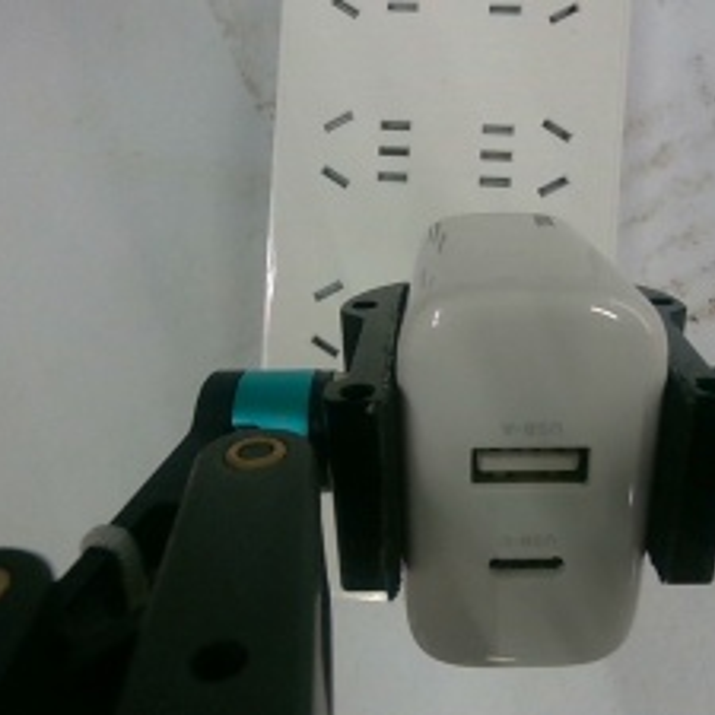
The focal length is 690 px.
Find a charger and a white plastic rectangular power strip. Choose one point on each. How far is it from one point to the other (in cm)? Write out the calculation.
Charger: at (532, 335), depth ≈ 8.2 cm
White plastic rectangular power strip: at (452, 96), depth ≈ 16.8 cm
Gap across the image ≈ 6.5 cm
Depth gap = 16.8 - 8.2 = 8.6 cm
Straight-line distance = √(gap across the image² + depth gap²) = √(6.5² + 8.6²) = 10.8 cm
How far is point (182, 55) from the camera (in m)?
0.20
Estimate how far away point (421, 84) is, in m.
0.17
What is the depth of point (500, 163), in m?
0.17
